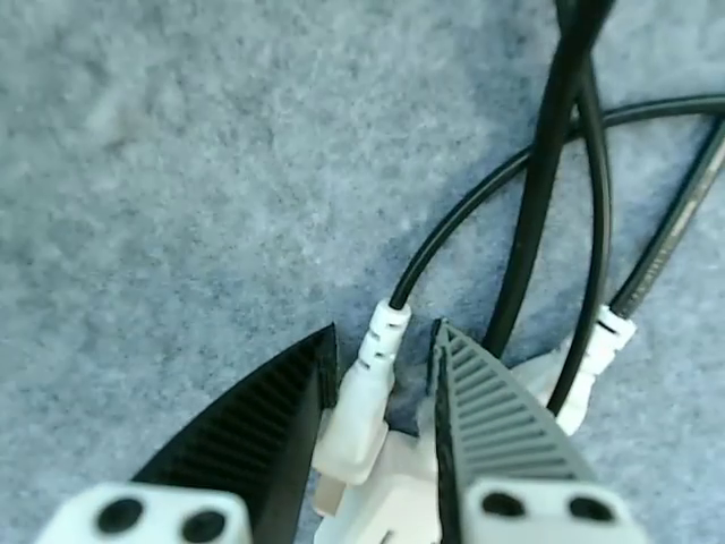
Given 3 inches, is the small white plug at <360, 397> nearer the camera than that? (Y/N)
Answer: N
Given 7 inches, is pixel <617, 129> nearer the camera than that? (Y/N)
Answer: Y
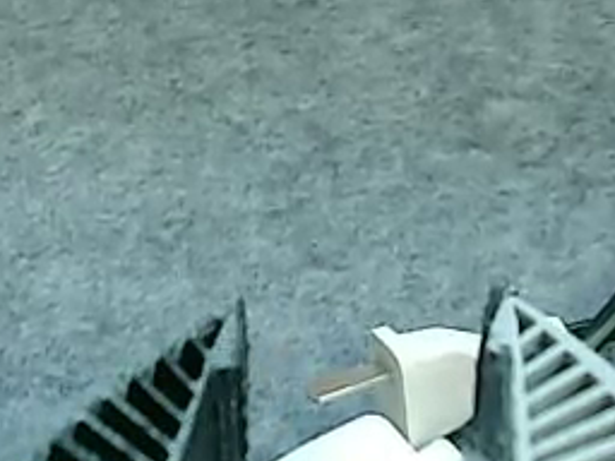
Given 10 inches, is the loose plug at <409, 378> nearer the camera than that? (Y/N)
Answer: Y
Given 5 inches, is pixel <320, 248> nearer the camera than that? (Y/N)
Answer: N
